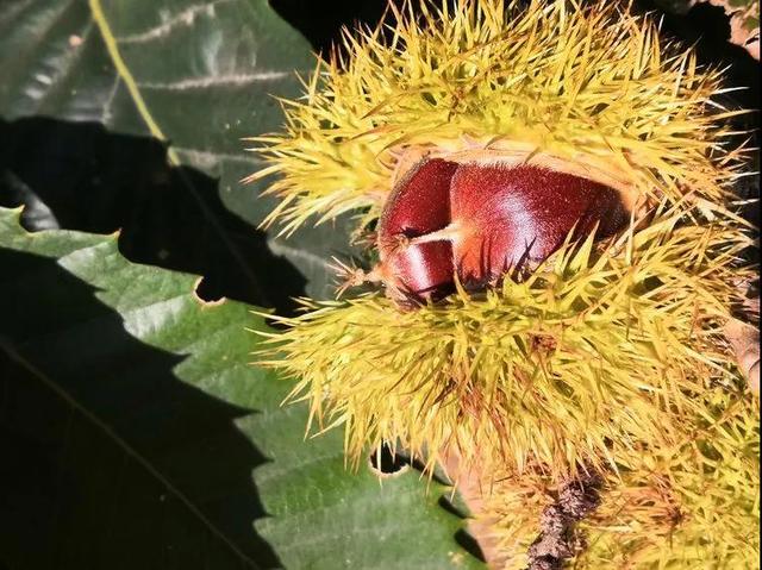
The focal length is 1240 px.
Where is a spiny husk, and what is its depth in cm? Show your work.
Location: (532, 355)
Edge pixels: (293, 398), (725, 319)
Size in the image = √((725 - 293)² + (398 - 319)²) = 439 px
Actual size ≈ 7.2 cm
Distance = focal length · actual size / size in the image = 1240 · 7.2 / 439 = 20.3 cm
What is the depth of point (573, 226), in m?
0.206
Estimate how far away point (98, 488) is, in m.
0.231
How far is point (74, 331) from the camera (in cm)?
22.8
